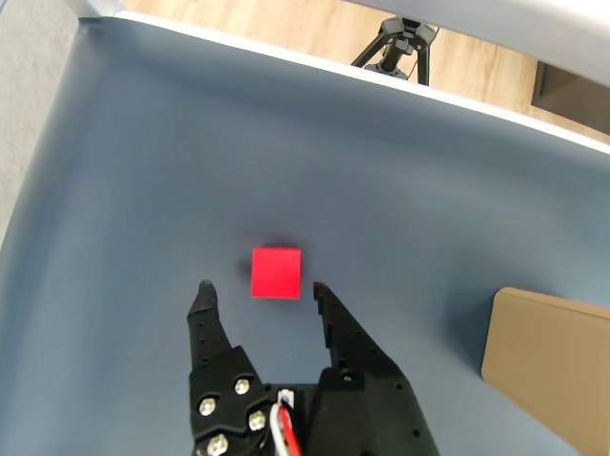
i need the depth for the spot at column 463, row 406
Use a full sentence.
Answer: The range from the camera to the spot at column 463, row 406 is 16.8 cm.
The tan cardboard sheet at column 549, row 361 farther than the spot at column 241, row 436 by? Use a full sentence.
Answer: Relative to the camera, the tan cardboard sheet at column 549, row 361 is deeper than the spot at column 241, row 436 by 6.5 cm.
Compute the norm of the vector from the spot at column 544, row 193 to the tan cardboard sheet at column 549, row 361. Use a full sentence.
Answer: The 3D distance between the spot at column 544, row 193 and the tan cardboard sheet at column 549, row 361 comes to 11.9 cm.
